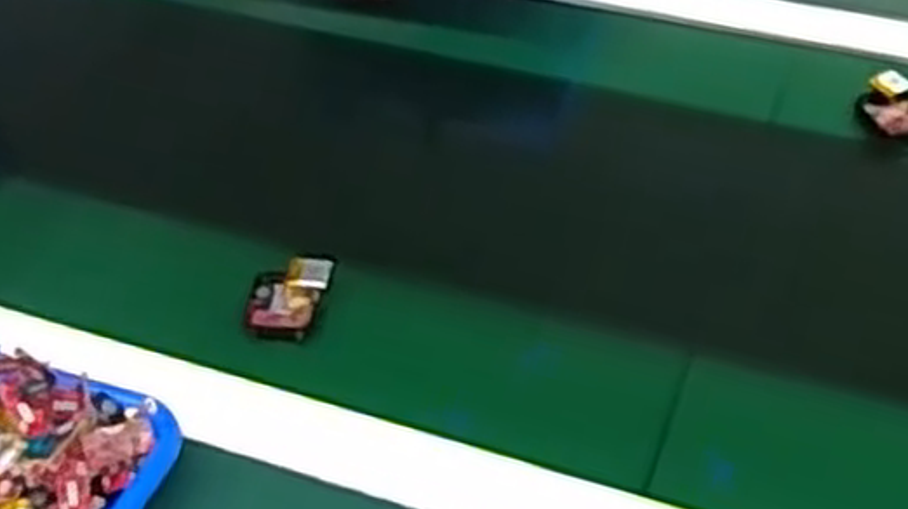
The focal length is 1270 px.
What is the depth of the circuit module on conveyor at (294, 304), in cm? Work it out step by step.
Edge pixels: (247, 298), (324, 298)
True size ≈ 4.1 cm
Size in pixels = 324 - 247 = 77 px
Distance = focal length × true size / size in pixels = 1270 × 4.1 / 77 = 67.6 cm
